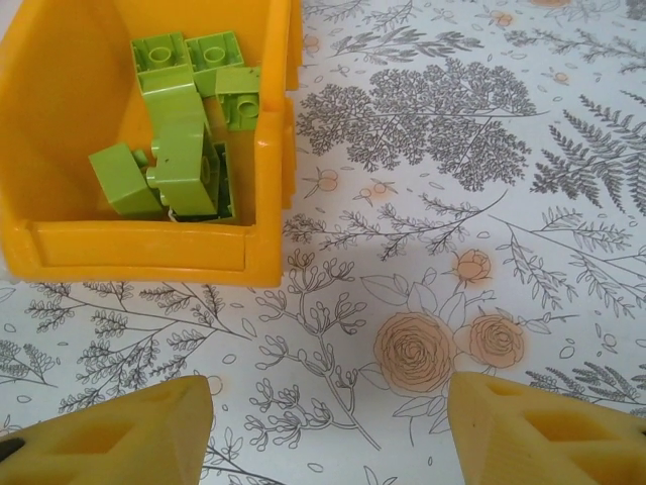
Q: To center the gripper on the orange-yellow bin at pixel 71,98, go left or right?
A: left
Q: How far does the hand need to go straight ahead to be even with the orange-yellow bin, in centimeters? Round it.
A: 14
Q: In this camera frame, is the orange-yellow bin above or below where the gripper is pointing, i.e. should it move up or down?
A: up
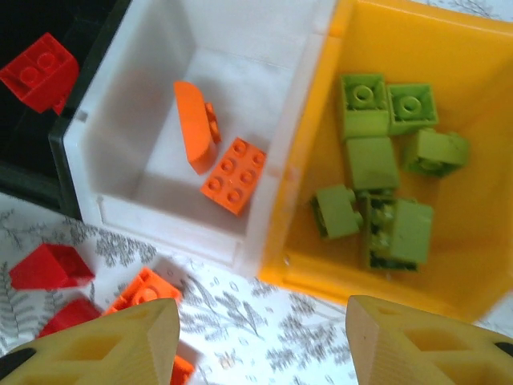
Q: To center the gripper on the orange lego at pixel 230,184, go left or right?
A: left
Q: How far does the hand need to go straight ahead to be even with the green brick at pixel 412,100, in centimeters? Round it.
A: 16
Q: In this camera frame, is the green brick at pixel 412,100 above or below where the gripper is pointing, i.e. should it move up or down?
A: up
